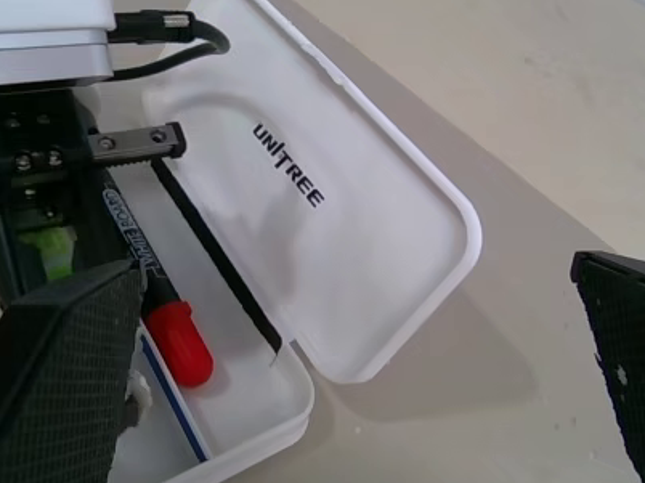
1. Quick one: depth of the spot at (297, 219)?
approximately 26.9cm
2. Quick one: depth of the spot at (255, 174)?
approximately 28.6cm
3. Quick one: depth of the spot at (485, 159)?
approximately 40.0cm
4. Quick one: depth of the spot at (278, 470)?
approximately 23.8cm
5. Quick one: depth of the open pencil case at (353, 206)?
approximately 25.1cm
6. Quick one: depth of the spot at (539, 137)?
approximately 42.9cm
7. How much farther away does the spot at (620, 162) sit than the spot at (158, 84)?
approximately 9.7cm
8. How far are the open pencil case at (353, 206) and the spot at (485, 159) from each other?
approximately 17.8cm
